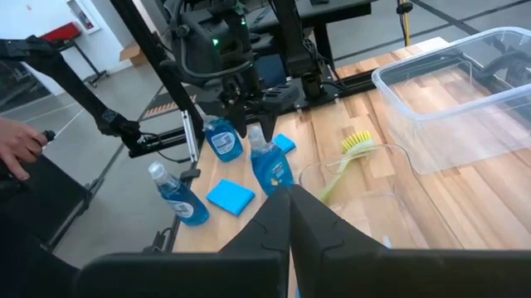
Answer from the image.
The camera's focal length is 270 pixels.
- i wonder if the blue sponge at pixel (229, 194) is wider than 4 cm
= yes
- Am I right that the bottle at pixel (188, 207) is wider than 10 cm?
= no
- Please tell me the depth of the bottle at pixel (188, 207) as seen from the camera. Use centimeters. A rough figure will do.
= 55
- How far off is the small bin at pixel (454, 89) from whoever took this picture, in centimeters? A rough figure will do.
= 62
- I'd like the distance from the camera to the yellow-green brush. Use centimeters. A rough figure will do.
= 56
